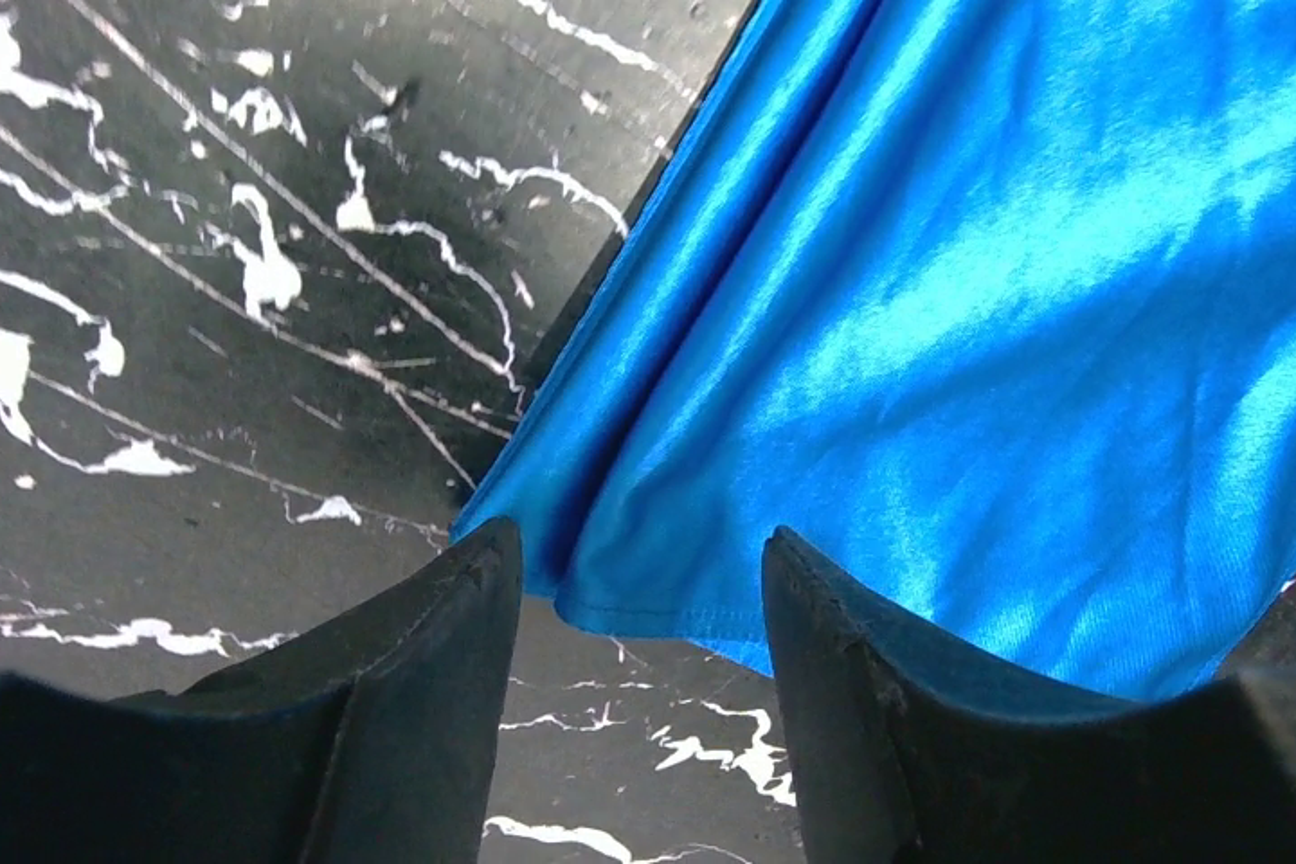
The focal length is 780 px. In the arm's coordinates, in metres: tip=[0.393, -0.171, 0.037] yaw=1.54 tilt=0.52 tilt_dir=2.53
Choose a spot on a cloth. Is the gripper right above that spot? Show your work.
Cloth: pixel (999, 332)
Going straight down, the gripper lands at: (627, 512)
Error right in the image ≈ 0.088 m
Error up in the image ≈ 0.028 m
Image right, in the arm's axes = (cos(yaw), sin(yaw)) = (cos(1.54), sin(1.54)) = (0.031, 1.000)
Image up, in the arm's axes = (-sin(yaw), cos(yaw)) = (-1.000, 0.031)
Move = error right × image right + error up × image up = 0.088 × (0.031, 1.000) + 0.028 × (-1.000, 0.031) = (-0.025, 0.089) m
Target = tip + move = (0.393, -0.171) + (-0.025, 0.089) = (0.368, -0.082) m
Distance to move = √((-0.025)² + 0.089²) = 0.092 m
Lined up (within 0.02 m)? 0.092 ≥ 0.02, so no
